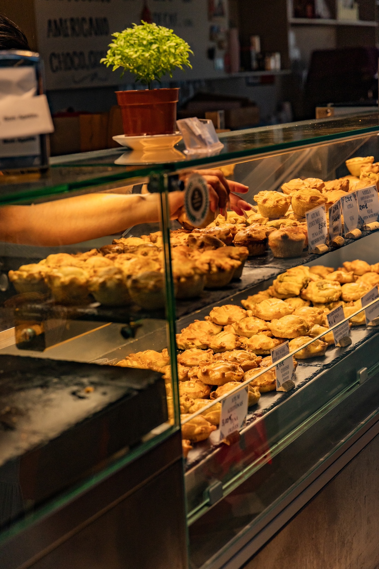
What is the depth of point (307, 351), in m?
1.861
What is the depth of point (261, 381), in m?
1.655
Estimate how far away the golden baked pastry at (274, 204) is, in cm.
172.1
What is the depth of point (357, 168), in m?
2.088
